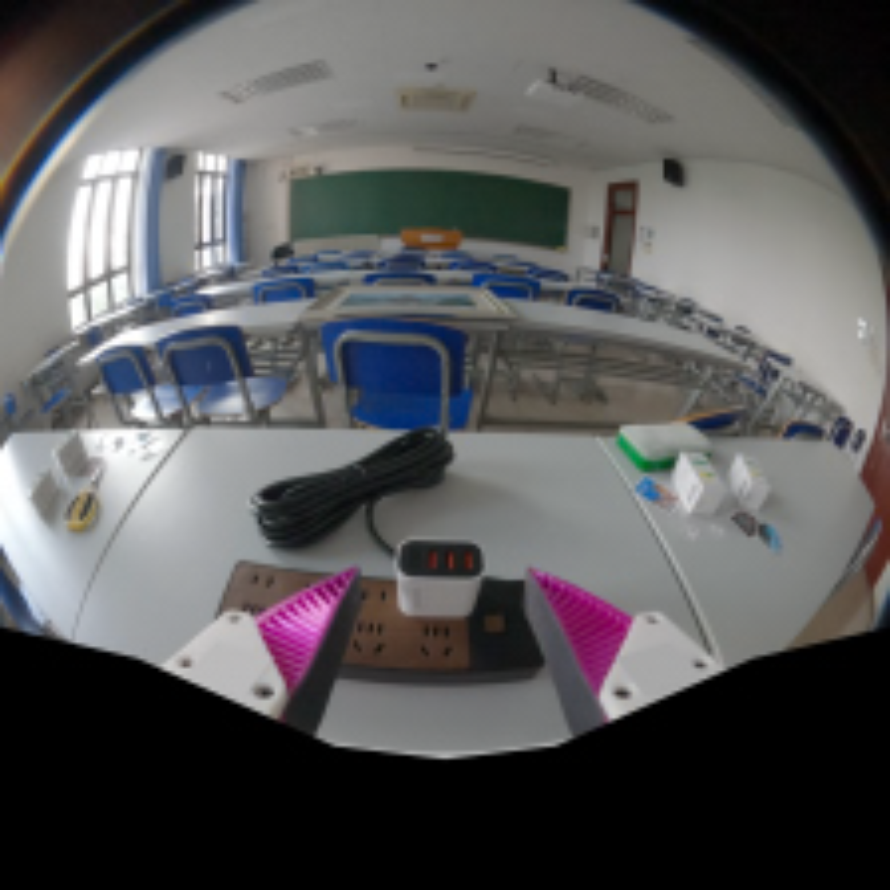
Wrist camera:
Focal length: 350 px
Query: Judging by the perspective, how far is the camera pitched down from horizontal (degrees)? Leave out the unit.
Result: 35
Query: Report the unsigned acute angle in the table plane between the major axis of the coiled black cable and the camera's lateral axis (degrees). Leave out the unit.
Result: 35
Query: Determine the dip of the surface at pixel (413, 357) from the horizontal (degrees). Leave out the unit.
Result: 83
